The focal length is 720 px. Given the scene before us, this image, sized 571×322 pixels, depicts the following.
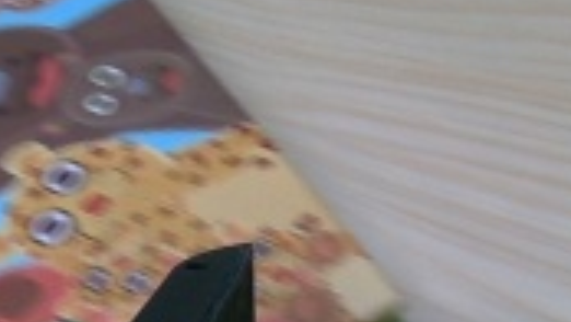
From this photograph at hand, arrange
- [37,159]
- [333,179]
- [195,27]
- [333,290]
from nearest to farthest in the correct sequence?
1. [333,290]
2. [37,159]
3. [333,179]
4. [195,27]

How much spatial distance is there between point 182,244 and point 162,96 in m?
0.043

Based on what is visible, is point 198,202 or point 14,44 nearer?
point 198,202

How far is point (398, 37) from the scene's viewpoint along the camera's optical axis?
21.7 centimetres

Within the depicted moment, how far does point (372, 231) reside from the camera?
171 mm

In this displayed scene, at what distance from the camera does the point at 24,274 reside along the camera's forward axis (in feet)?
0.455

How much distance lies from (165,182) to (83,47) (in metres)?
0.053

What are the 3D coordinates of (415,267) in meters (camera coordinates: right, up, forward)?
(0.030, -0.025, 0.161)

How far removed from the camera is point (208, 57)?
22.4 cm

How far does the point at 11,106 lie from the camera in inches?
6.78

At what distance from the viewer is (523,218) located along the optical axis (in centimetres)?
16.6

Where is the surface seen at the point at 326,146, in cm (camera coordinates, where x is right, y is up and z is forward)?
(1.1, 0.4, 19.2)

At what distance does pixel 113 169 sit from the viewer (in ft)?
0.508

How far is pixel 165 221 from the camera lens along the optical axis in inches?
5.64

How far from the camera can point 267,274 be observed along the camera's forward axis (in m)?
0.132

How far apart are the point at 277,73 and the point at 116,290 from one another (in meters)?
0.099

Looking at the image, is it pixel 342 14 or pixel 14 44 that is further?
pixel 342 14

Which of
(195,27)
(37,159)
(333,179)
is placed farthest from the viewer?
(195,27)

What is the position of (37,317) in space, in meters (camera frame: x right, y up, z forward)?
(-0.044, -0.028, 0.132)

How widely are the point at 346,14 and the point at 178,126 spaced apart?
8.8 cm

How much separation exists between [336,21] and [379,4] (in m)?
0.015

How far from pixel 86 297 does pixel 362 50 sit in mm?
116

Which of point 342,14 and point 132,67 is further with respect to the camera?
point 342,14
